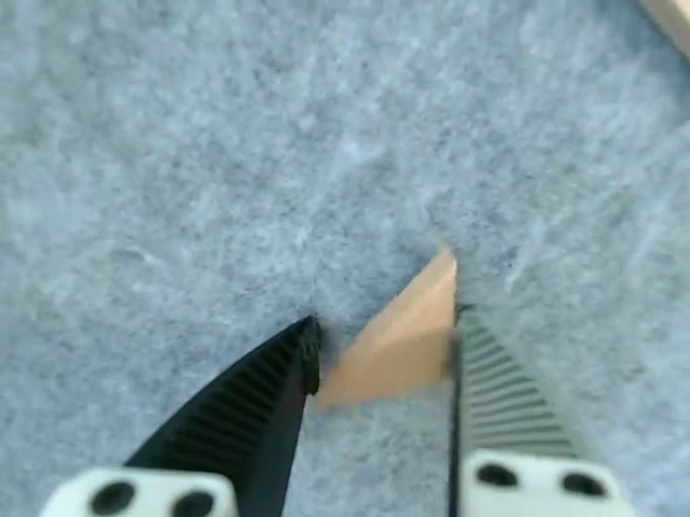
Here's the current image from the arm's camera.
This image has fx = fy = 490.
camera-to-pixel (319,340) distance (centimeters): 11.6
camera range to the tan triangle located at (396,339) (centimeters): 11.1
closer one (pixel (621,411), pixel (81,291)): pixel (81,291)
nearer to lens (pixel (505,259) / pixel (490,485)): pixel (490,485)
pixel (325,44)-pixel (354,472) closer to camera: pixel (325,44)
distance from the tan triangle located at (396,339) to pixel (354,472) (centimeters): 5.2
